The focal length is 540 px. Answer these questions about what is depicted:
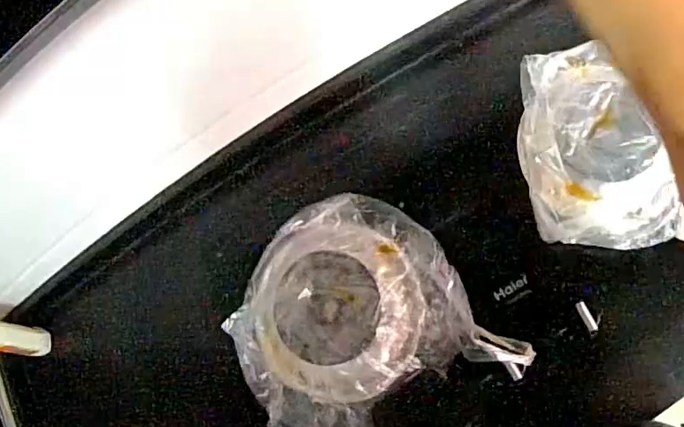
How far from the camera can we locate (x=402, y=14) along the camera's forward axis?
2.160 feet

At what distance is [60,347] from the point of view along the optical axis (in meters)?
0.873

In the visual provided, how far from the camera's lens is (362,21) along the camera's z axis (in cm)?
65.6

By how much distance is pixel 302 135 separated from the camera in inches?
30.20

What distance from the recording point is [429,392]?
66.0cm

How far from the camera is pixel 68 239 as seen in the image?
764mm

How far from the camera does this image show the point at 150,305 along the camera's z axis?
86.9 cm

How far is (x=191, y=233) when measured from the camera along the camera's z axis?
2.706 ft

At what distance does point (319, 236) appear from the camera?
694mm
